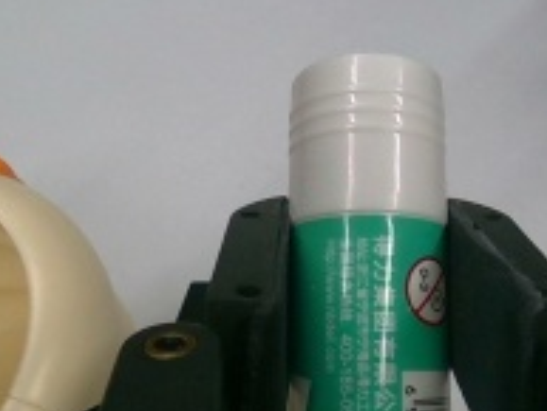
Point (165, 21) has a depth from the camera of 29.8 centimetres.
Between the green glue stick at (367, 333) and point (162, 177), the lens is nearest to the green glue stick at (367, 333).
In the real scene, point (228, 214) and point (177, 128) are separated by 4.7 centimetres, point to point.
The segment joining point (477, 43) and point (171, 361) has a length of 27.1 centimetres.
